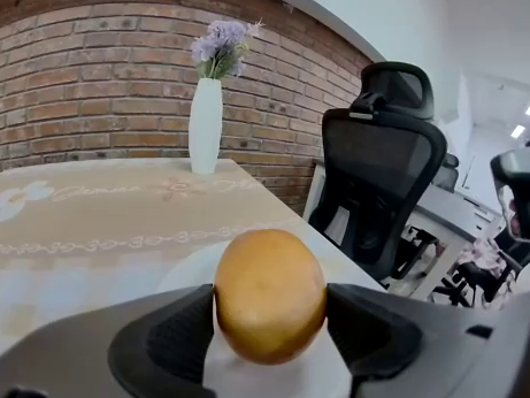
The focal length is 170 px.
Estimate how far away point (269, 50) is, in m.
0.599
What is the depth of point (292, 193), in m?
1.016
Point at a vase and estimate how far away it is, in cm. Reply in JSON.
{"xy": [207, 108], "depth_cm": 33.0}
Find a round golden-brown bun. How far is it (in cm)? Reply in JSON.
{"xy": [268, 286], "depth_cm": 7.3}
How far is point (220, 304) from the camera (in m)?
0.076
